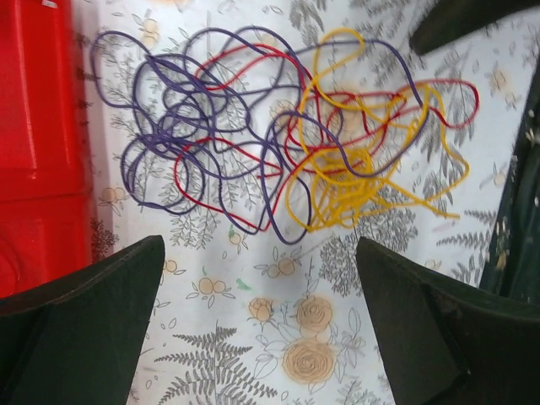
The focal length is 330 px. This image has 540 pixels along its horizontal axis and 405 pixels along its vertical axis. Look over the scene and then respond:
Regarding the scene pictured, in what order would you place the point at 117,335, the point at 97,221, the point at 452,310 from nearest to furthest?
1. the point at 452,310
2. the point at 117,335
3. the point at 97,221

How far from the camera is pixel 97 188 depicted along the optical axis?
231mm

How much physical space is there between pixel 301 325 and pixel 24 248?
0.206 m

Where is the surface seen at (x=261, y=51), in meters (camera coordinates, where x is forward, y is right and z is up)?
(0.208, -0.001, 0.097)

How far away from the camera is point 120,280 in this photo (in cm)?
10.5

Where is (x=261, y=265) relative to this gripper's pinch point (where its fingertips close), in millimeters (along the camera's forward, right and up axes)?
(89, 0, -25)

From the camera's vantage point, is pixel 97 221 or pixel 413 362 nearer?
pixel 413 362

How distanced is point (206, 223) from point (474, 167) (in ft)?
0.609

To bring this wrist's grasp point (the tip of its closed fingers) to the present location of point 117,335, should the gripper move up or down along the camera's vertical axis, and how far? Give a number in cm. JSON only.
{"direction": "down", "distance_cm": 2.3}

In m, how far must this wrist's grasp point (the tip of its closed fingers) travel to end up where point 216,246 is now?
0.094

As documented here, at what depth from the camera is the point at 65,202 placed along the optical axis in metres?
0.195

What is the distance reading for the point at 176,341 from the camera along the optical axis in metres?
0.254

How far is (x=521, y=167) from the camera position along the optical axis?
223 millimetres

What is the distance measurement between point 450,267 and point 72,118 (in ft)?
0.874

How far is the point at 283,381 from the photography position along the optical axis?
258 mm

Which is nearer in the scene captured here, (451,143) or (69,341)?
(69,341)

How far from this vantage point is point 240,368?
0.256 metres

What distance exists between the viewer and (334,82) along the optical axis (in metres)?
0.211

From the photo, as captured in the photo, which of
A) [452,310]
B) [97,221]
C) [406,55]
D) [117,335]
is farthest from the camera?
[97,221]

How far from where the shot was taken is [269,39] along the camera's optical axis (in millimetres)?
207

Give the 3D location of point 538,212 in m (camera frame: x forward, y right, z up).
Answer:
(0.226, 0.190, -0.005)

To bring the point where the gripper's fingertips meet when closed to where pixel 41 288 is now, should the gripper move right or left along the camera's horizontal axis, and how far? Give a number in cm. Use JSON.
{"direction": "left", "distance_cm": 5.7}

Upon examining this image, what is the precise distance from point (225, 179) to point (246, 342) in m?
0.126

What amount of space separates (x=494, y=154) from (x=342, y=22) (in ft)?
0.431

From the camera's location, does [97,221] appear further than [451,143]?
Yes

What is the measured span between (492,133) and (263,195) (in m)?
0.155

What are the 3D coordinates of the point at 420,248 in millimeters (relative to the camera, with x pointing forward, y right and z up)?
(231, 111, -30)
